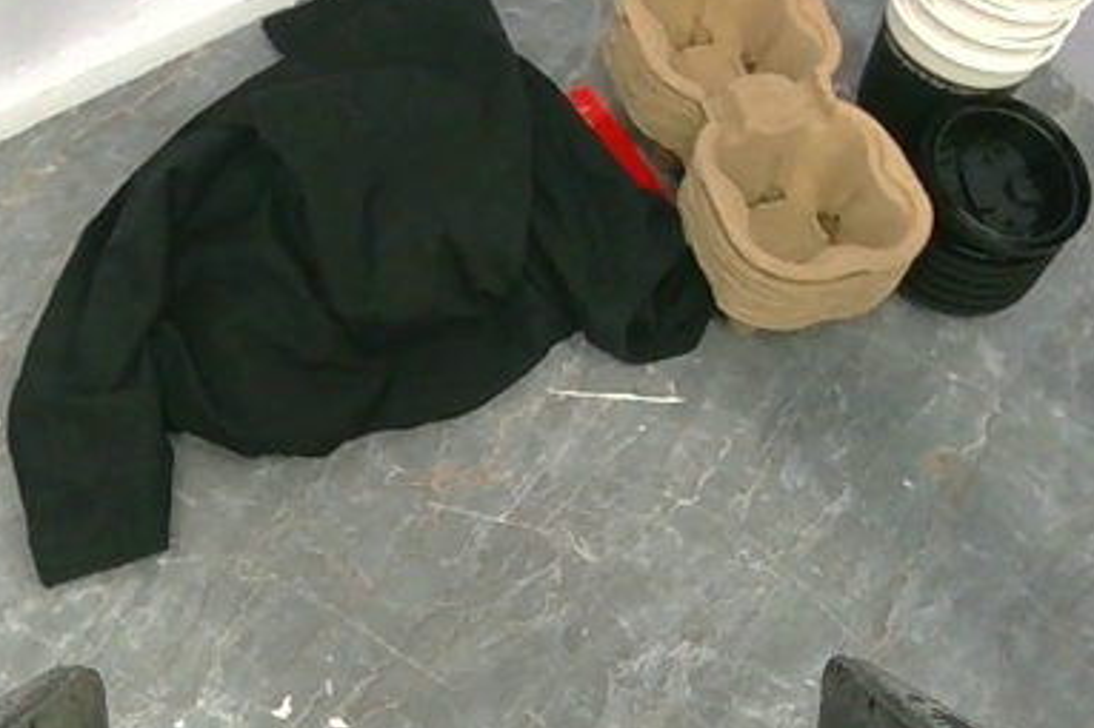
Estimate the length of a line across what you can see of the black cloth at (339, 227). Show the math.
Physical size ≈ 29.5 cm
Endpoints: (31, 345), (589, 133)
Apparent size = √((589 - 31)² + (345 - 133)²) = 597 px
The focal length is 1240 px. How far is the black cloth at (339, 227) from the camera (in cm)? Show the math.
Distance = focal length × physical size / apparent size = 1240 × 29.5 / 597 = 61.3 cm
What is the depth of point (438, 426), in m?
0.620
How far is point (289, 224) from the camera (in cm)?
58.1
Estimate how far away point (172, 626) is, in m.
0.568
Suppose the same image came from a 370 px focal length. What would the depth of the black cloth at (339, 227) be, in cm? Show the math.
Distance = focal length × physical size / apparent size = 370 × 29.5 / 597 = 18.3 cm
